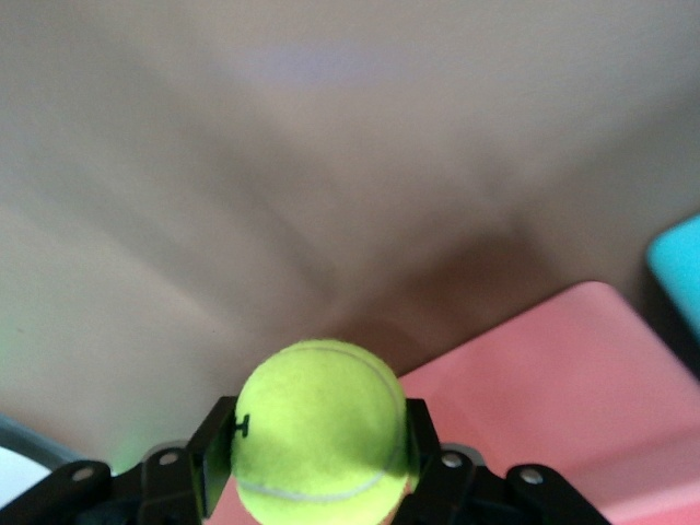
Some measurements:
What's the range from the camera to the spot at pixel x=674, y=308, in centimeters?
~19.6 cm
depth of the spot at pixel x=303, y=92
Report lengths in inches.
~6.1 in
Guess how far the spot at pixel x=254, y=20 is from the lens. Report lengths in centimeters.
~14.2 cm
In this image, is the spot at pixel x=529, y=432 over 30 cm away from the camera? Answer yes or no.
no
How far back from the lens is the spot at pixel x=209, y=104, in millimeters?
~159 mm
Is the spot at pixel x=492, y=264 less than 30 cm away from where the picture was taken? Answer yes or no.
yes
